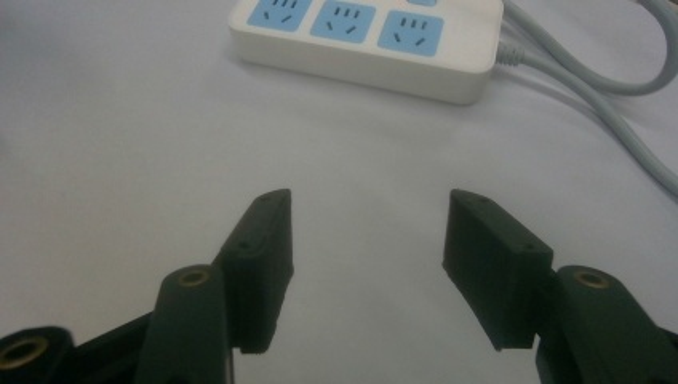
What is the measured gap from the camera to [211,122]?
223mm

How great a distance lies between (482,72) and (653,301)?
5.54 inches

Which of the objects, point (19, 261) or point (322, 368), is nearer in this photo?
point (322, 368)

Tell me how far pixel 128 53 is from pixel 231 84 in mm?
88

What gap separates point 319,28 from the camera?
0.213 meters

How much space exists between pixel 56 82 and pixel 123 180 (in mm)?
106

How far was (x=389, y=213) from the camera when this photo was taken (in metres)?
0.190

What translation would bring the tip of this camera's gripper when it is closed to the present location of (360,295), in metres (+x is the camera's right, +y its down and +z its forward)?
(0.002, 0.045, 0.060)

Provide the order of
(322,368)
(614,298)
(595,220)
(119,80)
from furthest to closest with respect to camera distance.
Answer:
(119,80) > (595,220) > (322,368) > (614,298)

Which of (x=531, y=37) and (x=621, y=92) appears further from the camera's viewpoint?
(x=531, y=37)

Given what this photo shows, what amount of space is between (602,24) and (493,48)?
4.51 inches

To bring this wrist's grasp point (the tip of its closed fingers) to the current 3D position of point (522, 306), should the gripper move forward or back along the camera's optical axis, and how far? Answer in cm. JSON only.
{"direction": "back", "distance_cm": 4.1}

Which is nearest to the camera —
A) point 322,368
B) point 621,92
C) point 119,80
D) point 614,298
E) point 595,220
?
point 614,298

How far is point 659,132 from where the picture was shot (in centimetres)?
20.5

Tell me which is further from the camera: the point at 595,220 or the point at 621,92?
the point at 621,92

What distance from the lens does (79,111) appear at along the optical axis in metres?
0.232

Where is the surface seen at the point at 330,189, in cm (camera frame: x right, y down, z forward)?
(-0.5, -0.1, 19.8)

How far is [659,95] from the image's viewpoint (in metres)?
0.216

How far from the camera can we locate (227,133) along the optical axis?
219mm

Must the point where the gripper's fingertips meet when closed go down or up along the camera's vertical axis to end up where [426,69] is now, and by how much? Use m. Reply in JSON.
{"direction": "up", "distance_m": 0.077}

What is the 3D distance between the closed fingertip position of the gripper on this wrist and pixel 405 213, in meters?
0.083

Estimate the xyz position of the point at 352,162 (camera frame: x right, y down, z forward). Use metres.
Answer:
(0.008, -0.017, 0.205)

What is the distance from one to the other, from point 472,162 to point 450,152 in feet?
0.045

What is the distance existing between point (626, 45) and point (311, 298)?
26.6 cm

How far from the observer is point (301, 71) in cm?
23.2

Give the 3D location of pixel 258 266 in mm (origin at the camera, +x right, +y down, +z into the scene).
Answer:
(-16, 15, 70)

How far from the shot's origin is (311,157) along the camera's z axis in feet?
0.682
